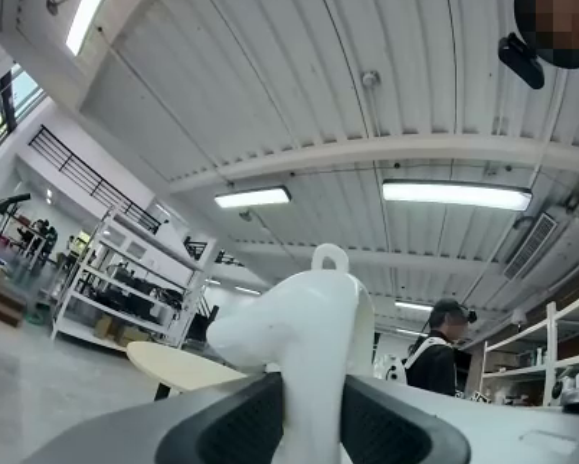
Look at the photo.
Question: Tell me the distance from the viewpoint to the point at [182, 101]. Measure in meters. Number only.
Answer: 2.11

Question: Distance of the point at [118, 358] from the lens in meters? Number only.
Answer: 2.43

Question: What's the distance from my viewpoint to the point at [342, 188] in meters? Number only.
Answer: 2.46

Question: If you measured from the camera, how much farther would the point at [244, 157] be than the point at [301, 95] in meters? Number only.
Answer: 0.88

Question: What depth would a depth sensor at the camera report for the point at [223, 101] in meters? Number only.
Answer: 1.99

